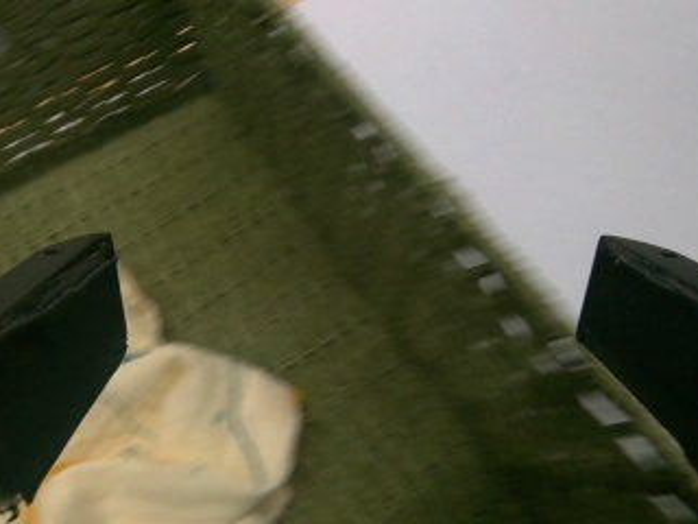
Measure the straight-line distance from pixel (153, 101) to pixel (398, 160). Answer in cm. ~20 cm
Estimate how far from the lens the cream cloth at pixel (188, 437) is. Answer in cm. About 21 cm.
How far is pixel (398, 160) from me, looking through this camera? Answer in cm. Depth: 14 cm.
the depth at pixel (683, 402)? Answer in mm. Close to 73 mm.
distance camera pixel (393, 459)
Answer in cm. Pixel (393, 459) sits about 21 cm away.
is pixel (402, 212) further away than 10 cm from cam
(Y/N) Y
